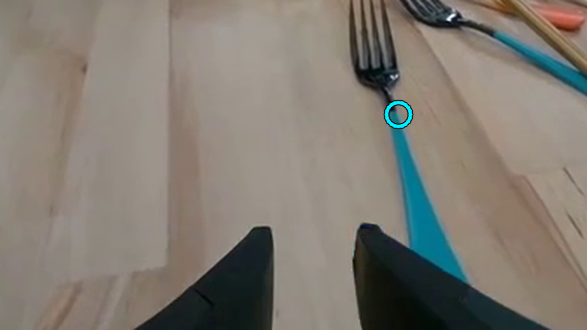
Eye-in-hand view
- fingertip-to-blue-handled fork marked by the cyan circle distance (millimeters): 129
